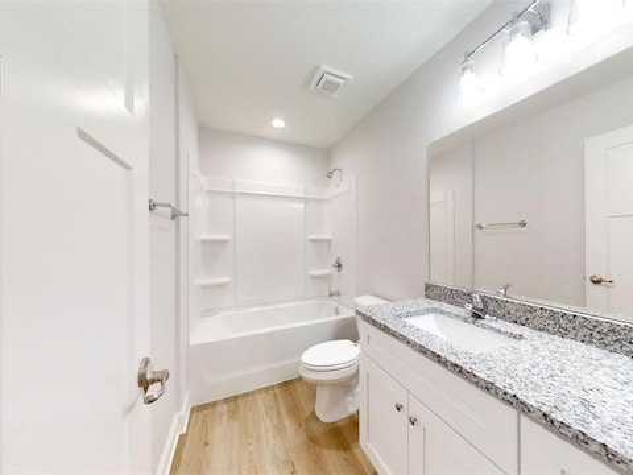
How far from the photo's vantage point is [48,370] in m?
0.37

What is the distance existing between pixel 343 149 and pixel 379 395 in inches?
90.8

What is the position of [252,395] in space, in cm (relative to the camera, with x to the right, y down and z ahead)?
(-47, 122, 210)

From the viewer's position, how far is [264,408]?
6.34 ft

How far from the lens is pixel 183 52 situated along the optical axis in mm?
1650

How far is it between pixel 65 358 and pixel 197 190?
84.6 inches

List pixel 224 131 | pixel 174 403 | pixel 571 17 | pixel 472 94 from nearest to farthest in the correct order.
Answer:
pixel 571 17 < pixel 472 94 < pixel 174 403 < pixel 224 131

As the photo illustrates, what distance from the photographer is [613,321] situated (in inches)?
32.1

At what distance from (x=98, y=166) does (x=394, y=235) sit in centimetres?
176

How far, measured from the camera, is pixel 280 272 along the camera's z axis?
3.03m

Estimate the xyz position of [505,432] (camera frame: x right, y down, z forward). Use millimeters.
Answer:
(501, 509, 652)

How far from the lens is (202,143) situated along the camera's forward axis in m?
2.75

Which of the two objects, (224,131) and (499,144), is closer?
(499,144)

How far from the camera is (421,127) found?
1689 mm

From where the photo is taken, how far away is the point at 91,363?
0.47 meters

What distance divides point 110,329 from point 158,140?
3.65 ft

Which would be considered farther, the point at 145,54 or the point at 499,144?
the point at 499,144

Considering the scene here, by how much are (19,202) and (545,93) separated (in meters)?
1.57

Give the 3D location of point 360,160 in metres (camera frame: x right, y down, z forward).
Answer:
(0.44, -0.72, 2.45)

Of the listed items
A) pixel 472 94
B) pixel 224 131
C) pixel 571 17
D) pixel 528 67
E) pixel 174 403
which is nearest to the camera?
pixel 571 17

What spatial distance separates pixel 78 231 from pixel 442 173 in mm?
1629

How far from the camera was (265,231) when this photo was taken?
298 centimetres
